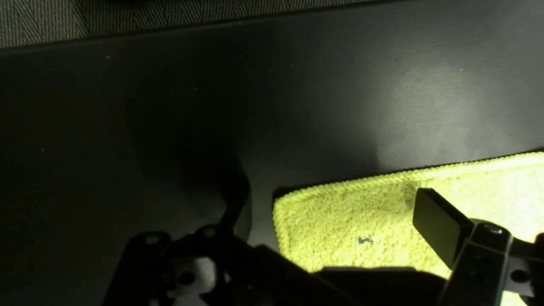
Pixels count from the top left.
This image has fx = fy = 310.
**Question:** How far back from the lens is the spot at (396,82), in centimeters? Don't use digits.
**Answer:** Fifteen centimetres.

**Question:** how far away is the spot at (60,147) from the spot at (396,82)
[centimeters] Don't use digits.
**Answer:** Fifteen centimetres.

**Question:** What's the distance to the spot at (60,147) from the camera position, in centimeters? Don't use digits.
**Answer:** Fourteen centimetres.

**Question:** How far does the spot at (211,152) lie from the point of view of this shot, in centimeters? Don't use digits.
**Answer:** Fifteen centimetres.

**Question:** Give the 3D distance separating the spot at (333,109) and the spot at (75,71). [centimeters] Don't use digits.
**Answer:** Eleven centimetres.

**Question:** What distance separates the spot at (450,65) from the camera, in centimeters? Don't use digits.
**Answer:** Fifteen centimetres.

